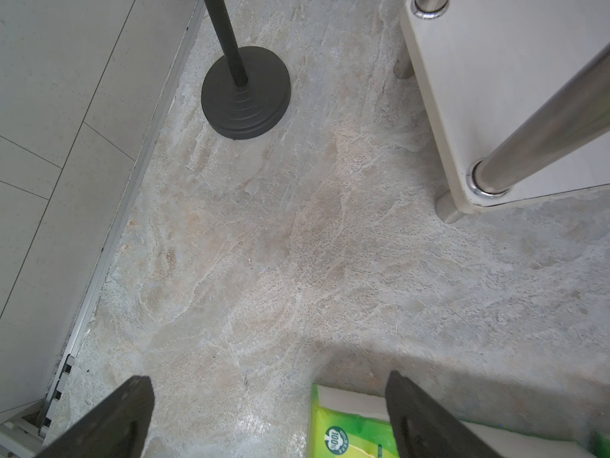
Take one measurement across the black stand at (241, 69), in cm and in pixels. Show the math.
Real size ≈ 9.7 cm
Edge pixels: (210, 68), (288, 71)
Size in pixels = √((288 - 210)² + (71 - 68)²) = 78 px
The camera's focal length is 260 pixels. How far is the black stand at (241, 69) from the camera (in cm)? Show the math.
Distance from the camera = focal length · real size / size in pixels = 260 · 9.7 / 78 = 32.3 cm
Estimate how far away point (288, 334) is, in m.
0.26
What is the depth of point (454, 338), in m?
0.23
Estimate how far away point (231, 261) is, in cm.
28.0
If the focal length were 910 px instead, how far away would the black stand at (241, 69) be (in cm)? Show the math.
Distance from the camera = focal length · real size / size in pixels = 910 · 9.7 / 78 = 113.2 cm
